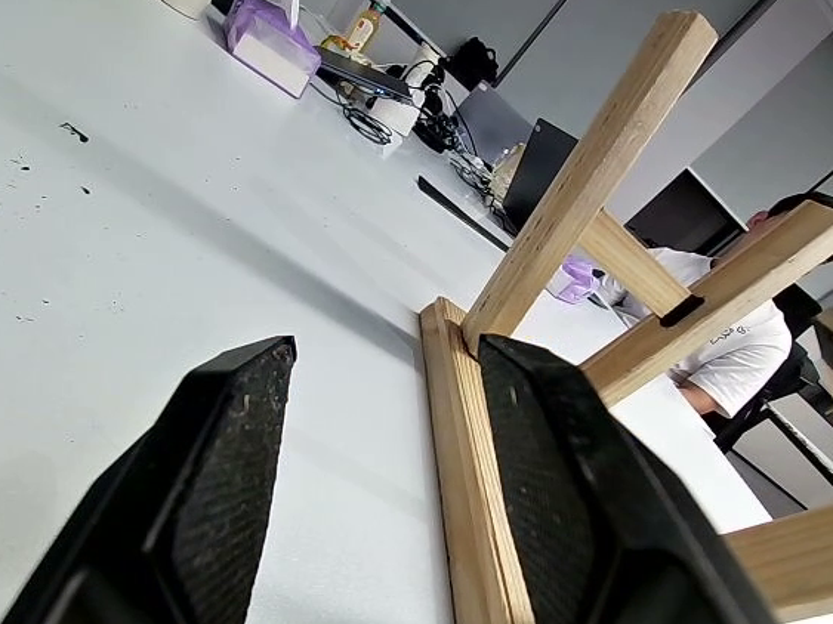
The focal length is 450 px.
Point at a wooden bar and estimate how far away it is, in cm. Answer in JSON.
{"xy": [682, 37], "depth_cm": 21.9}
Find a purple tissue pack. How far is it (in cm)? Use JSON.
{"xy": [265, 45], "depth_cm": 54.1}
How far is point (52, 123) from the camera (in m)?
0.222
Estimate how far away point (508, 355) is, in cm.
8.6
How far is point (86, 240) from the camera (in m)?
0.181
